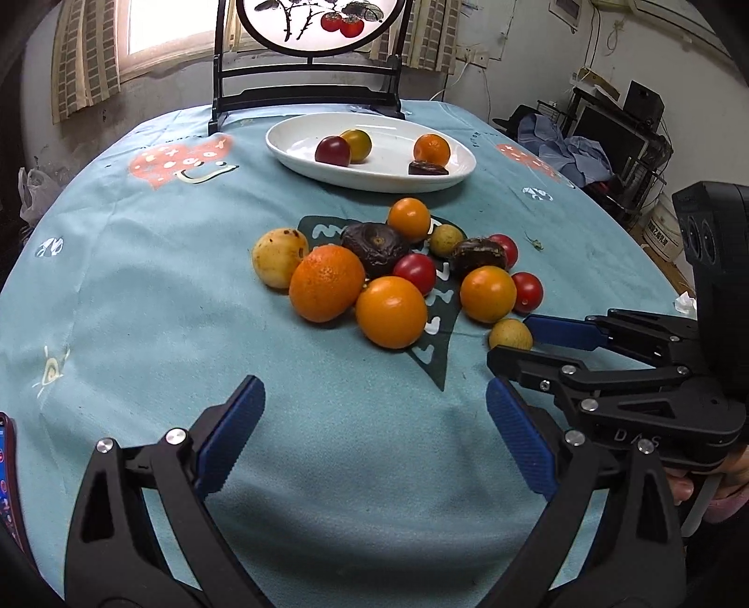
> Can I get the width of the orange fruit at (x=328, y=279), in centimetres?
Roughly 4.4 cm.
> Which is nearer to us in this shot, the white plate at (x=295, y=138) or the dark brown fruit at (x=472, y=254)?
The dark brown fruit, by the look of it.
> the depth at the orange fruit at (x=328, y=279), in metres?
Depth: 0.142 m.
